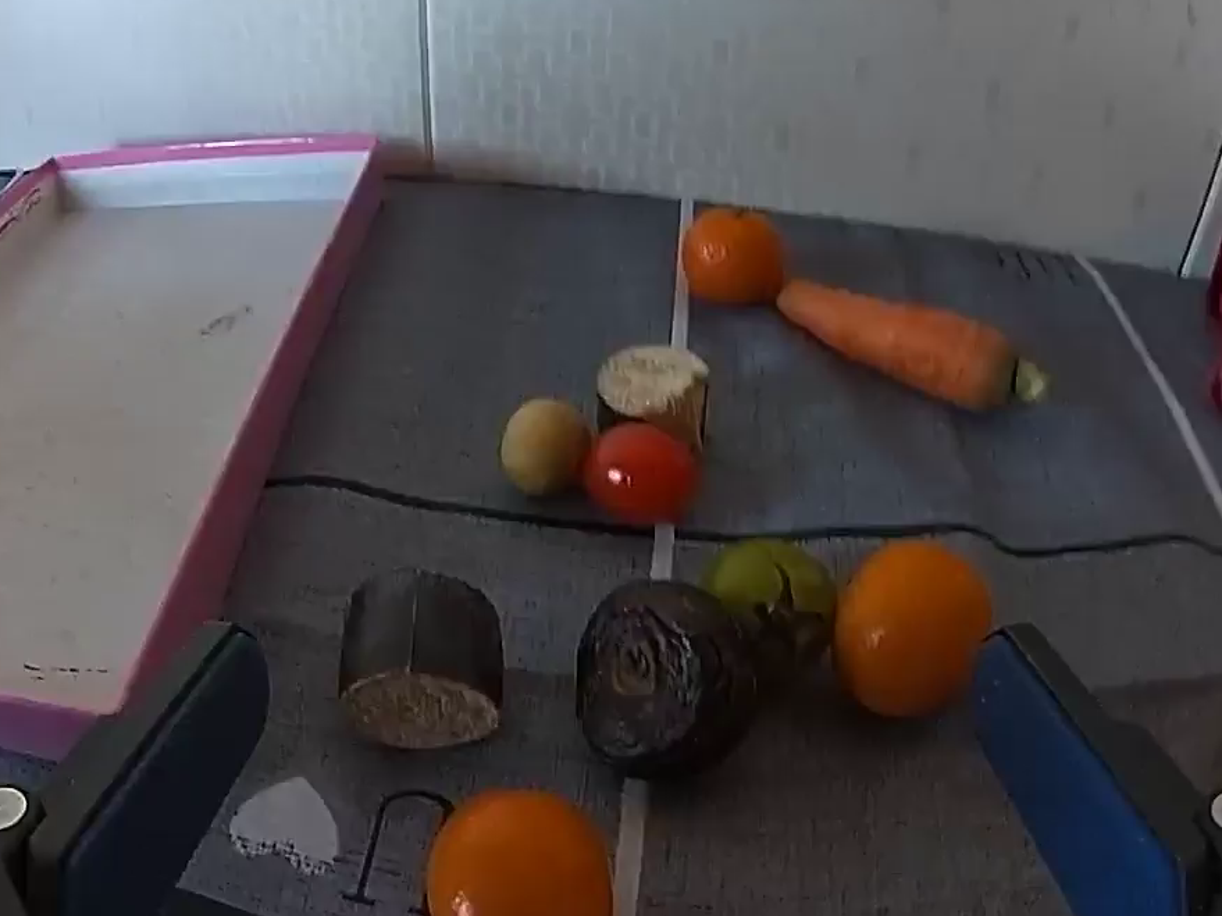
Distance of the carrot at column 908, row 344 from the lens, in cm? Approx. 27.4 centimeters
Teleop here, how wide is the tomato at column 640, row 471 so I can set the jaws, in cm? Approx. 3.0 centimeters
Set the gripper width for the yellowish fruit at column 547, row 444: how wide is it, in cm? Approx. 2.3 centimeters
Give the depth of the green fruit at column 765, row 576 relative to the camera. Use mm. Approx. 180 millimeters
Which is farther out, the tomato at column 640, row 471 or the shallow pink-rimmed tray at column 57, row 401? The shallow pink-rimmed tray
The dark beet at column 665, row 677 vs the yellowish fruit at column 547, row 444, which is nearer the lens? The dark beet
